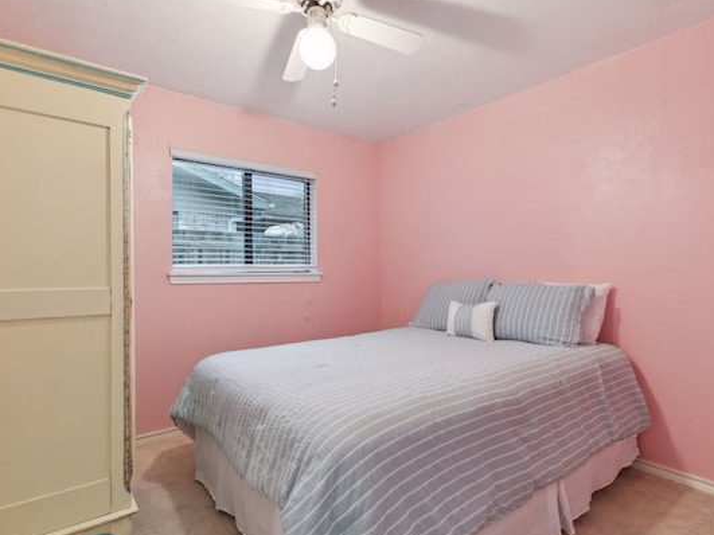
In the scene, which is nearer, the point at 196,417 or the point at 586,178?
the point at 196,417

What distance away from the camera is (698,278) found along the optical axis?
2008mm

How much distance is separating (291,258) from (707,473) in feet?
9.53

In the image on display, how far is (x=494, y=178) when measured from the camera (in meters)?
2.90

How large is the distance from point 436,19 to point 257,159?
165cm

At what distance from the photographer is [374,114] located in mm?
3078

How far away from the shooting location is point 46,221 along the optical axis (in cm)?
129

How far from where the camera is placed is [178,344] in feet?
8.80

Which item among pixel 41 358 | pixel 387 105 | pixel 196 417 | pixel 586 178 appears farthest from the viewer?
pixel 387 105

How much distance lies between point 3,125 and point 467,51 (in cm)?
212

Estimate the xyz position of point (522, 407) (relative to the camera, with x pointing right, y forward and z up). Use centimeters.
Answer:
(64, 153, -55)

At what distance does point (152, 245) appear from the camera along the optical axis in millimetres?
2605

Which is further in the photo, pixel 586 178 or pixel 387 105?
pixel 387 105

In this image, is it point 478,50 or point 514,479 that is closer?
point 514,479

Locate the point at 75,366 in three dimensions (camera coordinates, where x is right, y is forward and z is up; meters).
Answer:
(-0.95, 1.32, -0.34)

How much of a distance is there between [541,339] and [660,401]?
69cm

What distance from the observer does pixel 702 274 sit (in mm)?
1996

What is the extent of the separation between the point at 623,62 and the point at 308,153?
2.21 meters

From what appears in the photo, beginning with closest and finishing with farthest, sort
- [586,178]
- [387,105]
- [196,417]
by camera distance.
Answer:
[196,417]
[586,178]
[387,105]

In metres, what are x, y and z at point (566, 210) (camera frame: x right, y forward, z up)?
(1.34, 2.52, 0.36)

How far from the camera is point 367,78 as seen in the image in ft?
8.20

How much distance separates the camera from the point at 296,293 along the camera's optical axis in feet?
10.6

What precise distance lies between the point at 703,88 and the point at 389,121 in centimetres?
195
